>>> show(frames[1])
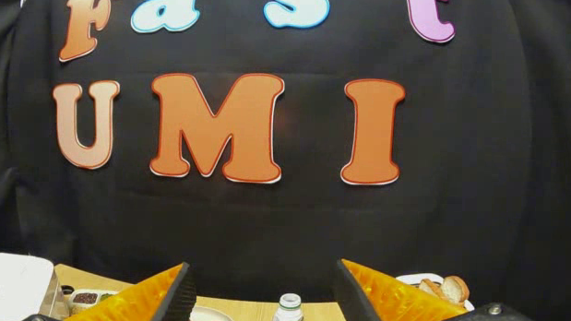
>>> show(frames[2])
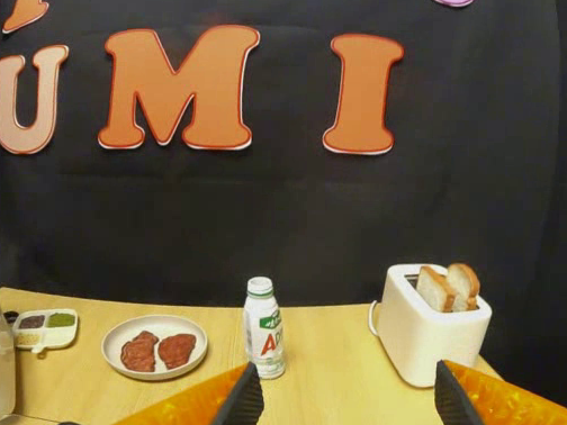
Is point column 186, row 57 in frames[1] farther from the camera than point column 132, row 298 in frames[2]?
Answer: No
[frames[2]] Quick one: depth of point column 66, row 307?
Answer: 76.7 centimeters
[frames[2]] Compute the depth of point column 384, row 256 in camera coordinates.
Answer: 86.3 centimeters
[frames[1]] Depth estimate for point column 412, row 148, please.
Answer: 77.8 centimeters
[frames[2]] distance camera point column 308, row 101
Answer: 76.6 centimeters
